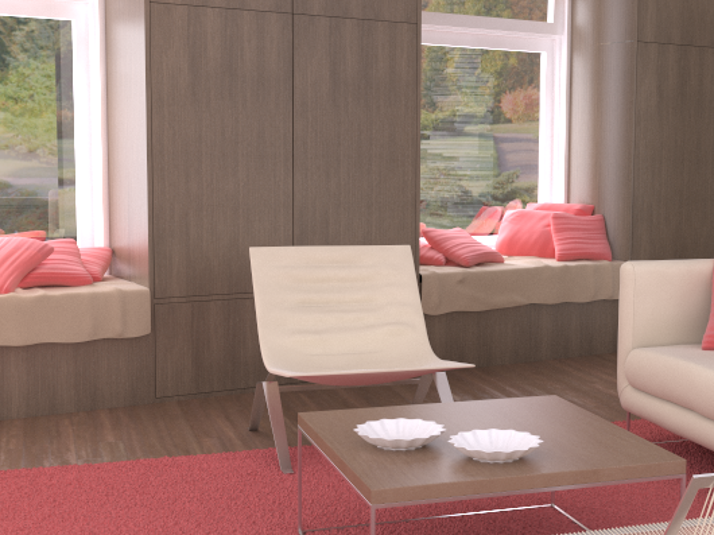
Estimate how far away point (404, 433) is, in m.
3.220
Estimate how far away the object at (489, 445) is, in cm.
313.3
